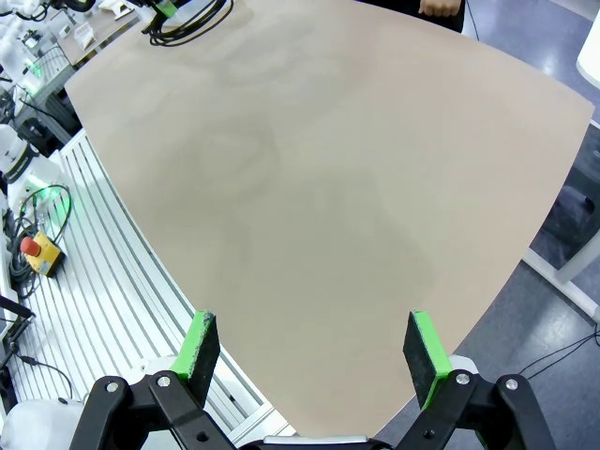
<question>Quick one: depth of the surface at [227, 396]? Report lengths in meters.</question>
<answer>Looks like 0.45 m.</answer>
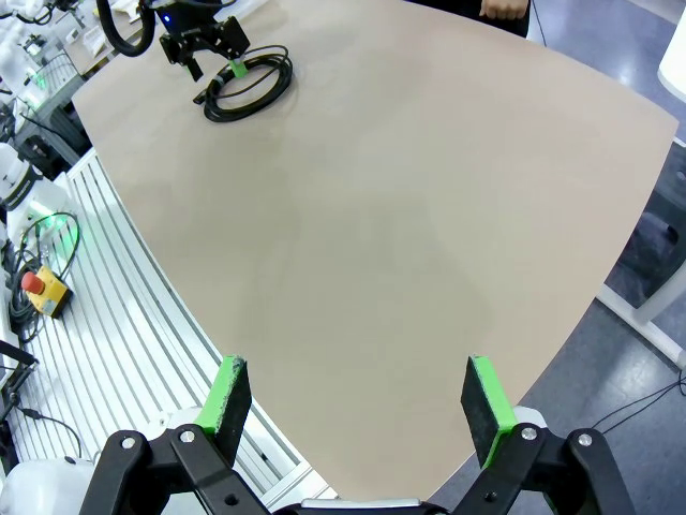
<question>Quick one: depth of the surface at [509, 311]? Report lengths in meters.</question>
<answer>Looks like 0.31 m.</answer>
